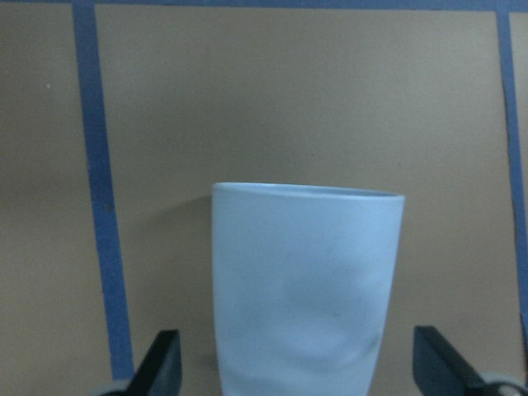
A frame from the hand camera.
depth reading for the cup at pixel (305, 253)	17.2 centimetres.
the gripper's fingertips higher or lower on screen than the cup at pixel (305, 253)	Lower.
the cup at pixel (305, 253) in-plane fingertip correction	Right by 0.6 centimetres, then up by 3.3 centimetres.
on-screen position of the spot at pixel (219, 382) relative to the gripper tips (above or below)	Below.
